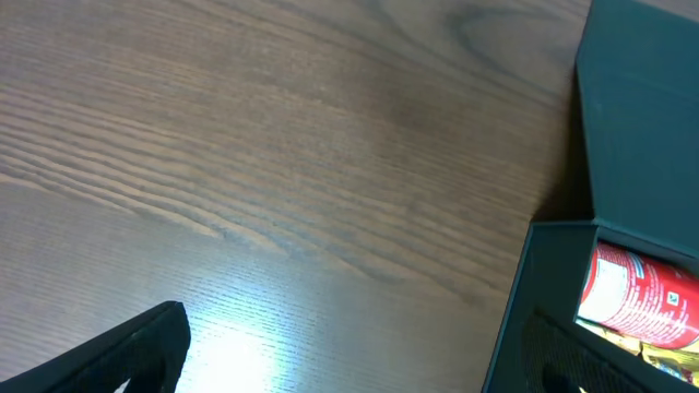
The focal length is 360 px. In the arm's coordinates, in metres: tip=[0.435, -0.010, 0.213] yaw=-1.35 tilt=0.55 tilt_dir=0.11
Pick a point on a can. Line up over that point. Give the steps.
Can: at (639, 299)
Going straight down, the gripper lands at: (333, 257)
Gap right in the picture ≈ 0.221 m
Gap up in the picture ≈ -0.023 m
Picture right, in the arm's axes = (cos(yaw), sin(yaw)) = (cos(-1.35), sin(-1.35)) = (0.219, -0.976)
Picture up, in the arm's axes = (-sin(yaw), cos(yaw)) = (0.976, 0.219)
Move = gap right × picture right + gap up × picture up = 0.221 × (0.219, -0.976) + (-0.023) × (0.976, 0.219) = (0.026, -0.221) m
Goal = tip + move = (0.435, -0.010) + (0.026, -0.221) = (0.461, -0.231) m
Distance to move = √(0.026² + (-0.221)²) = 0.223 m
Already lined up (within 0.02 m)? 0.223 ≥ 0.02, so no
